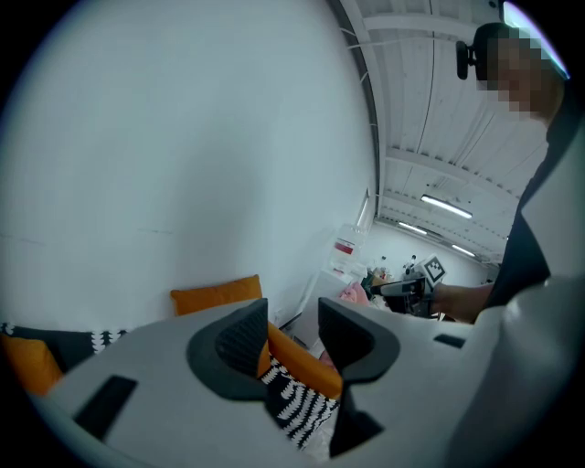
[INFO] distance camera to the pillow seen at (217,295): 44 cm
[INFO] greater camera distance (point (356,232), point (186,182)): point (356,232)
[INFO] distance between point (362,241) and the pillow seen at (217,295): 117 cm
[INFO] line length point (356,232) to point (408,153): 189 cm
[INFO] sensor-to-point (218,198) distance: 41 cm
